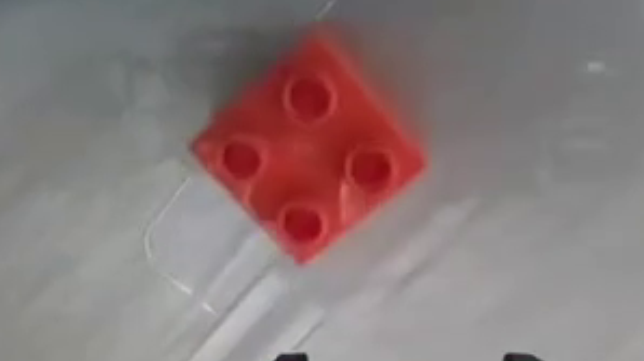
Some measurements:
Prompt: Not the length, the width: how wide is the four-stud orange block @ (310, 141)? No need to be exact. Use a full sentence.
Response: Measured across, the four-stud orange block @ (310, 141) comes to 3 cm.

